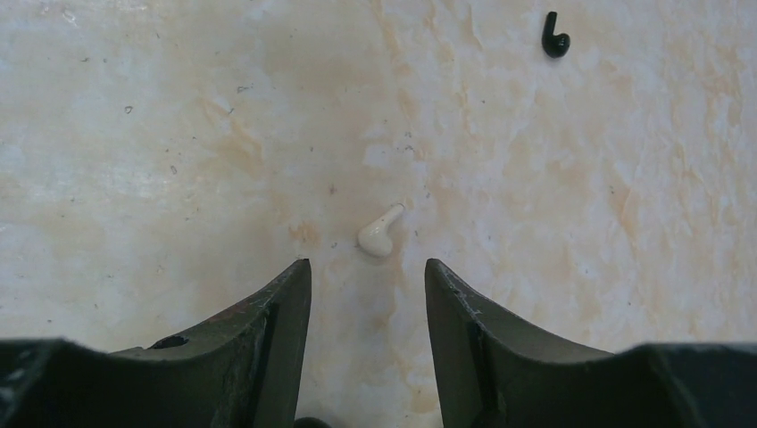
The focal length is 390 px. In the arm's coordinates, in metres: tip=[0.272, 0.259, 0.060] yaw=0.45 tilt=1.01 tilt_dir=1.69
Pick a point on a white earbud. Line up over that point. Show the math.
White earbud: pixel (374, 241)
Where the gripper would land: (328, 263)
Offset right in the image ≈ 0.023 m
Offset up in the image ≈ 0.011 m
Image right, in the arm's axes = (cos(yaw), sin(yaw)) = (cos(0.45), sin(0.45)) = (0.900, 0.435)
Image up, in the arm's axes = (-sin(yaw), cos(yaw)) = (-0.435, 0.900)
Move = offset right × image right + offset up × image up = 0.023 × (0.900, 0.435) + 0.011 × (-0.435, 0.900) = (0.016, 0.020) m
New position = tip + move = (0.272, 0.259) + (0.016, 0.020) = (0.288, 0.279) m
Length of the move = √(0.016² + 0.020²) = 0.026 m
Lined up to begin with (within 0.02 m)? 0.026 ≥ 0.02, so no
